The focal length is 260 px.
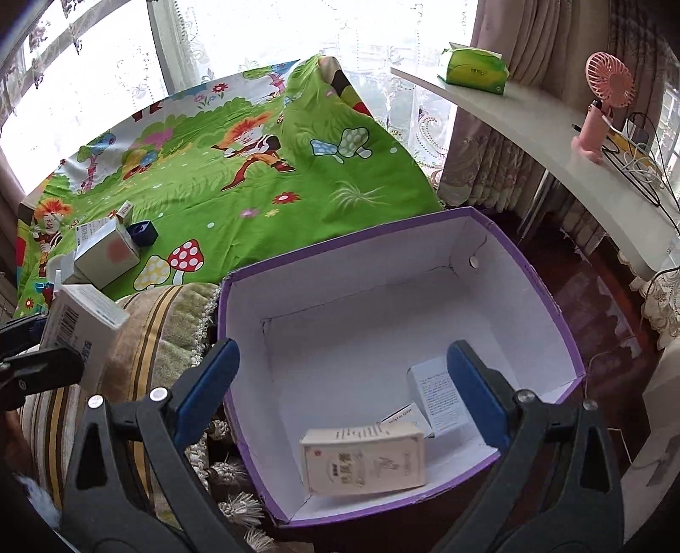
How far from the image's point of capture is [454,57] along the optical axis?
0.35 meters

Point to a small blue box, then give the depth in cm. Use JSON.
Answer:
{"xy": [144, 232], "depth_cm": 28.1}

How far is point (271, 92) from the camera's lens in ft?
1.71

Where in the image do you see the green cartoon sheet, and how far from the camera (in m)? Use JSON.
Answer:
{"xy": [254, 187], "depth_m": 0.354}

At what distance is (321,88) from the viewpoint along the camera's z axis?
0.38 metres

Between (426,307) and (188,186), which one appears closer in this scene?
(426,307)

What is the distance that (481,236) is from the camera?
0.963 feet

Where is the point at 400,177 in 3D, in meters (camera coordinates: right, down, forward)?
(0.074, -0.114, 0.324)

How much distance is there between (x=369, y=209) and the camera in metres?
0.30

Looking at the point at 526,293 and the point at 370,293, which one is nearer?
the point at 526,293

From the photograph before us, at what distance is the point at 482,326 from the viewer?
0.31 metres

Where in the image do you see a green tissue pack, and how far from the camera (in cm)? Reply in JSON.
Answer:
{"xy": [472, 68], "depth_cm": 35.6}

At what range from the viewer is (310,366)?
294mm

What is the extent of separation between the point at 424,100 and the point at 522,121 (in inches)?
23.53

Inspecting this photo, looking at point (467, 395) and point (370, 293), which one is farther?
point (370, 293)

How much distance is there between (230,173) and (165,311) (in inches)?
11.24

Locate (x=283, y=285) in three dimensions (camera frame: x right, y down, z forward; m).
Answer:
(-0.067, 0.023, 0.286)

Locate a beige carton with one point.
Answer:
[365,459]

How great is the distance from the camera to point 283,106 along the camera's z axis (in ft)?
1.52

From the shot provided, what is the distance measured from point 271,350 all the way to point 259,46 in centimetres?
74.6

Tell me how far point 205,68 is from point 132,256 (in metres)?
0.59

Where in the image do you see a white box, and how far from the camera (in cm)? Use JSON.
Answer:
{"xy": [437, 395], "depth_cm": 23.3}

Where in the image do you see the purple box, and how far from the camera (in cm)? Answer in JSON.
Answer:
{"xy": [499, 305], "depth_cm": 28.7}
